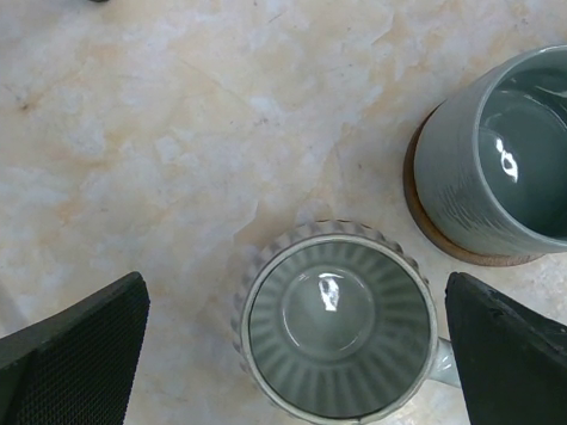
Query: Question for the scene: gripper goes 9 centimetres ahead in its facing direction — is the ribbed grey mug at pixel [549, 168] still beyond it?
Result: yes
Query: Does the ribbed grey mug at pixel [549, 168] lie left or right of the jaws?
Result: Right, as far as I can tell.
